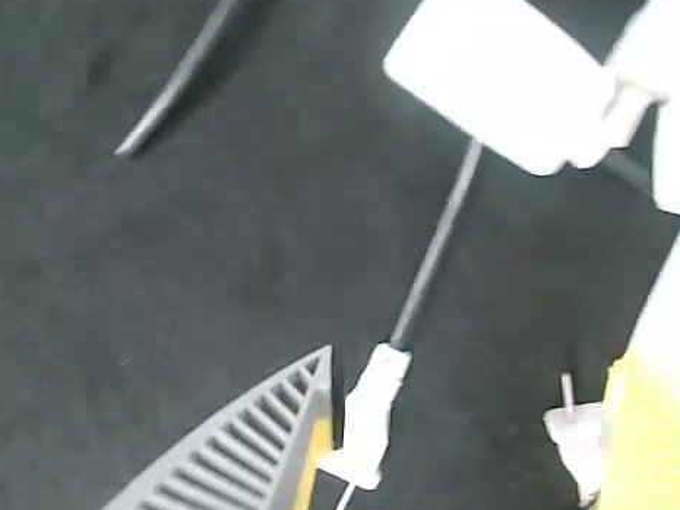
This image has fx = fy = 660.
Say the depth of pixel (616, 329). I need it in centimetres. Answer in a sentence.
The camera is separated from pixel (616, 329) by 18.3 centimetres.
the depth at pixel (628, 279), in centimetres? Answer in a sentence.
The camera sees pixel (628, 279) at a depth of 18.0 centimetres.
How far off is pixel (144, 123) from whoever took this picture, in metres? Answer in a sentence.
The z-distance from the camera to pixel (144, 123) is 0.185 metres.
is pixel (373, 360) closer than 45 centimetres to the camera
yes
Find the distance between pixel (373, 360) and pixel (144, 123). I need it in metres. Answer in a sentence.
Going straight from pixel (373, 360) to pixel (144, 123) covers 0.091 metres.
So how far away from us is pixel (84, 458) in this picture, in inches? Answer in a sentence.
The z-distance from the camera to pixel (84, 458) is 8.1 inches.
